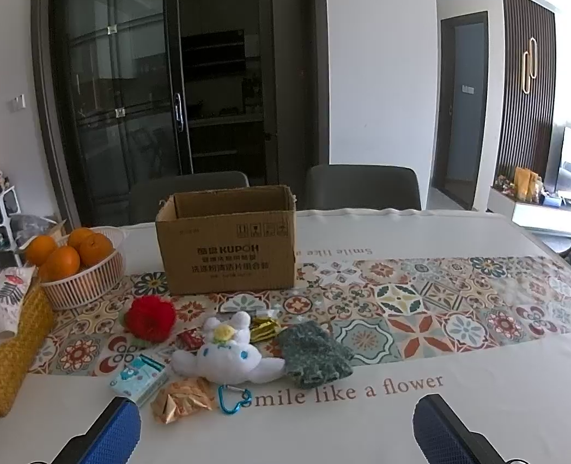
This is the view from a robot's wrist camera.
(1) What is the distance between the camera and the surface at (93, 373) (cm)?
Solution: Roughly 41 centimeters.
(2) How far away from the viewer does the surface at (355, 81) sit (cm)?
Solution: Its depth is about 157 centimeters.
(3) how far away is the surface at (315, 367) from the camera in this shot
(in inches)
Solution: The depth is 15 inches.
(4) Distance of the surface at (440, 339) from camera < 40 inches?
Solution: yes
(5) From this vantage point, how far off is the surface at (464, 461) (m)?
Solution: Somewhere near 0.06 meters.
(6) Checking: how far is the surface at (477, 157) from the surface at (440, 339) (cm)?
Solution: My estimate is 306 centimeters.
